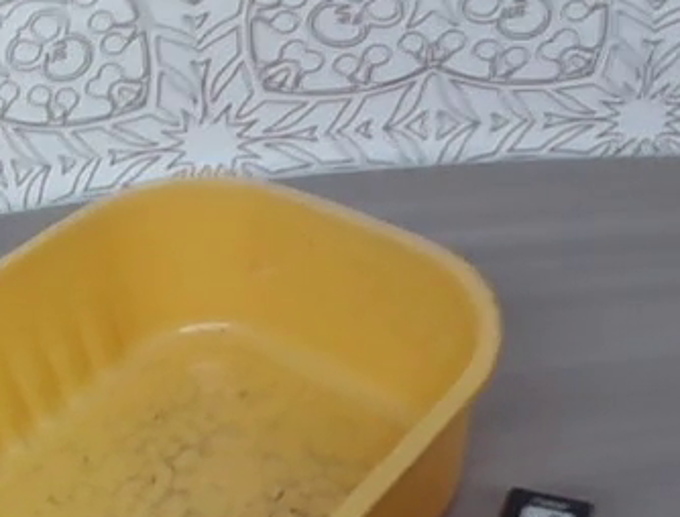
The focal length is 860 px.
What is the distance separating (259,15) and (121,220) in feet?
0.578

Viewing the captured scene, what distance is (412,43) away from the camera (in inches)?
17.65

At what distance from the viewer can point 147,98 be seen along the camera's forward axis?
45.5 cm

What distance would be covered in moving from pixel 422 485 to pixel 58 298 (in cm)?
15.2

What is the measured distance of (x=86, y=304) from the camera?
0.985ft

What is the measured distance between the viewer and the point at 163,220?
31.2 cm

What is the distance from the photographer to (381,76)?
0.457 meters

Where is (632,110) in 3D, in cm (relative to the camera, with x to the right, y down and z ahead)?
(16.4, -8.8, 47.2)

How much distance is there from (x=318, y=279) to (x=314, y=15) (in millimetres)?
190

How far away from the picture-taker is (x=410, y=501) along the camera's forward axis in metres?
0.208

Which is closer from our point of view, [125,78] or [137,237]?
[137,237]

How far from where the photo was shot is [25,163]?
18.40 inches

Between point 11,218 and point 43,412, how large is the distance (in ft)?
0.583

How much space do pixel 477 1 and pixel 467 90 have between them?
52mm

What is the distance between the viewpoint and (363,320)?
29.4 centimetres

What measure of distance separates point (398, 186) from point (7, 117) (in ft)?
0.735

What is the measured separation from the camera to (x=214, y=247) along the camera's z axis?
31.8cm

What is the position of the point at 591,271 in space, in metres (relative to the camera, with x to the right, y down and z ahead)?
(0.108, 0.005, 0.363)

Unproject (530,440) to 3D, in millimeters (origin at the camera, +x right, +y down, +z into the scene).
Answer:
(64, 61, 283)
